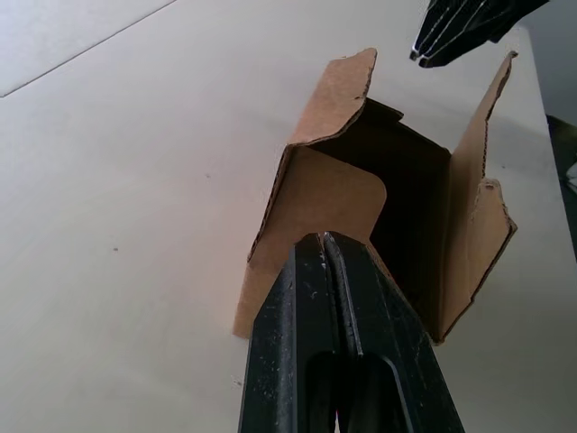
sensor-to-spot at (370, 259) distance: 7.5 centimeters
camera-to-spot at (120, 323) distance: 15.0 centimeters
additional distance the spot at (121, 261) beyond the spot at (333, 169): 5.8 centimeters
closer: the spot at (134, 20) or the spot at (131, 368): the spot at (131, 368)
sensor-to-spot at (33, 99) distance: 21.7 centimeters
